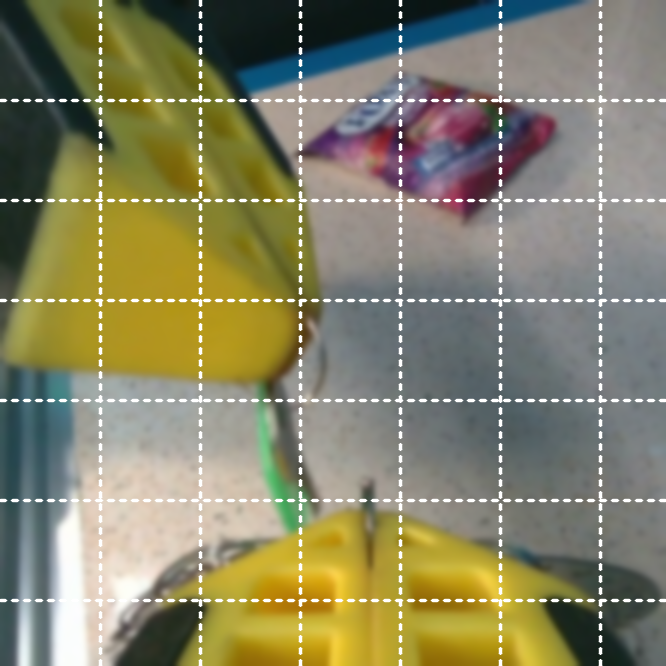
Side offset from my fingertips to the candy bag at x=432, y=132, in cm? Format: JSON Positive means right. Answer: {"right_cm": 4.7}
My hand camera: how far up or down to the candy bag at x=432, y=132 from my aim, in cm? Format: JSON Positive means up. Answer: {"up_cm": 3.1}
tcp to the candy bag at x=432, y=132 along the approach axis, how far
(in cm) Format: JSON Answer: {"result_cm": 36.2}
